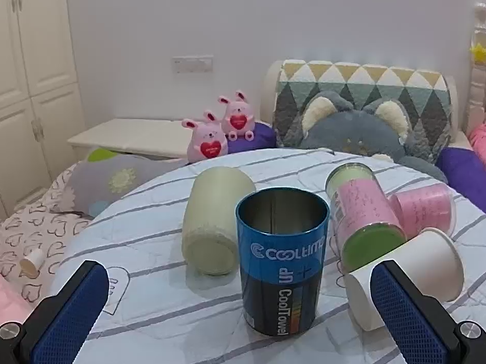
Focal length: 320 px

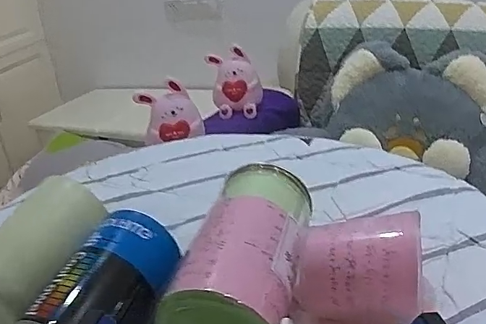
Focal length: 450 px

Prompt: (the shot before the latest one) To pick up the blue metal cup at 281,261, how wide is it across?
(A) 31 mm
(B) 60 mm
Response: (B)

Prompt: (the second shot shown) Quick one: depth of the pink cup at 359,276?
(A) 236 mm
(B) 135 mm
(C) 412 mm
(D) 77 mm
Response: (A)

